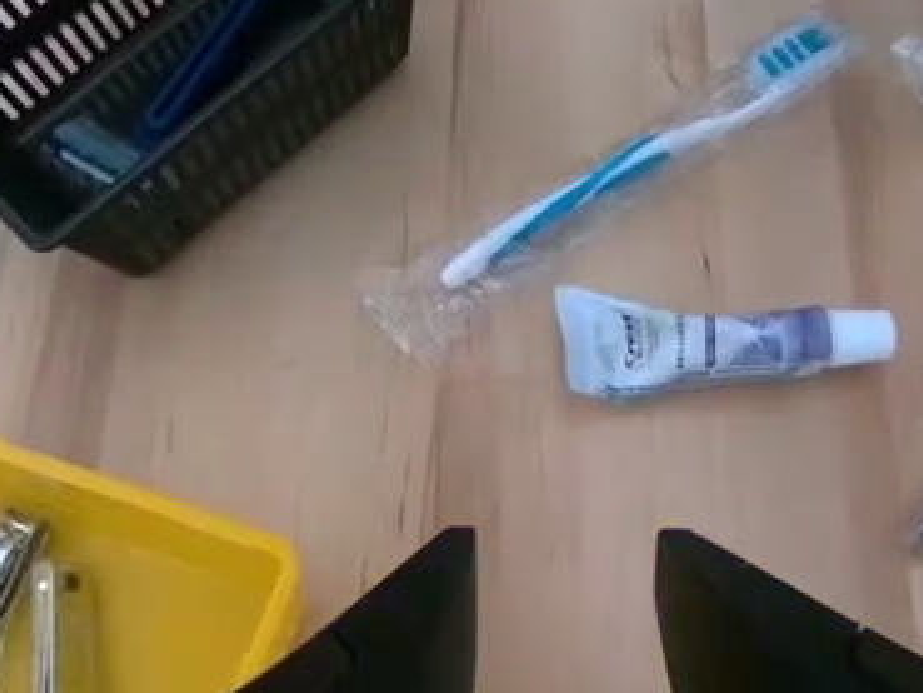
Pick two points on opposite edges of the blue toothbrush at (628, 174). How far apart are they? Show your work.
Real size ~ 15.6 cm
Endpoints: (463, 287), (840, 31)
Size in pixels = sqrt((840 - 463)**2 + (287 - 31)**2) = 456 px
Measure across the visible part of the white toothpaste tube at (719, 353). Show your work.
Real size ~ 9.0 cm
Endpoints: (562, 342), (864, 364)
Size in pixels = sqrt((864 - 562)**2 + (364 - 342)**2) = 303 px
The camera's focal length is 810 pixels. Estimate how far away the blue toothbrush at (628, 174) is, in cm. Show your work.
Distance from the camera = focal length * real size / size in pixels = 810 * 15.6 / 456 = 27.7 cm
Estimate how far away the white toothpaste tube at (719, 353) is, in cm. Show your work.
Distance from the camera = focal length * real size / size in pixels = 810 * 9.0 / 303 = 24.1 cm
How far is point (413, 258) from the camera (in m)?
0.273
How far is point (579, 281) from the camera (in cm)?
26.6
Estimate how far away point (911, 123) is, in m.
0.275
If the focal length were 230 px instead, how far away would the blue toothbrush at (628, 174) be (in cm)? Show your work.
Distance from the camera = focal length * real size / size in pixels = 230 * 15.6 / 456 = 7.9 cm
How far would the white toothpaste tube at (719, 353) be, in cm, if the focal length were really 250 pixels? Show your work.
Distance from the camera = focal length * real size / size in pixels = 250 * 9.0 / 303 = 7.4 cm
